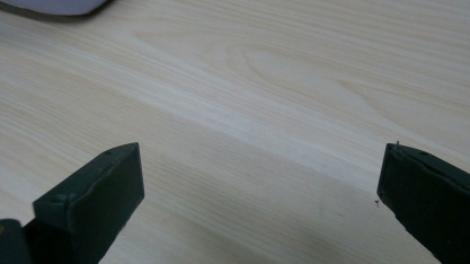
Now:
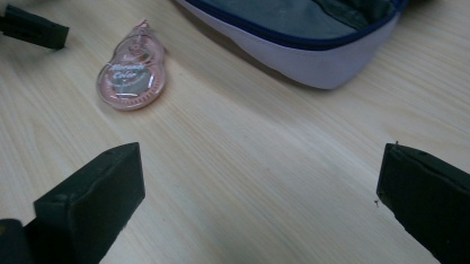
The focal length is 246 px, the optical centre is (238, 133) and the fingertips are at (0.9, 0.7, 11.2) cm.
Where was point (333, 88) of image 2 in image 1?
[87, 13]
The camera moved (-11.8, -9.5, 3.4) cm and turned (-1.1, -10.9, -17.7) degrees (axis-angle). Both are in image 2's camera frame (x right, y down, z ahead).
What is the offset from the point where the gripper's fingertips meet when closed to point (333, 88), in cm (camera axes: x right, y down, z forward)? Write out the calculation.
Same point in image 1: (87, 13)
Lens distortion: small
Without the rotation = (87, 13) rotated by (1.1, 10.9, 17.7) degrees = (183, -14)
Disparity in x = 183 − 333 = -150 px
Pixels from centre = 183 − 238 = -55 px
Depth = (focal length × move right − pixels from centre × move ahead) / disparity = (246 × (-11.8) − (-55) × 3.4) / (-150) = (-2902.8 − (-187)) / (-150) = -2715.8 / (-150) = 18.1 cm
Right of the camera = (x − centre x) × depth / focal length = (333 − 238) × 18.1 / 246 = 7.0 cm
Down from the camera = (y − centre y) × depth / focal length = (88 − 133) × 18.1 / 246 = -3.3 cm
From the fingertips = (right, down, depth) − fingertips = (7.0, -3.3, 18.1) − (0.9, 0.7, 11.2) = (6.1, -4.0, 6.9) cm
Between the fingers? no
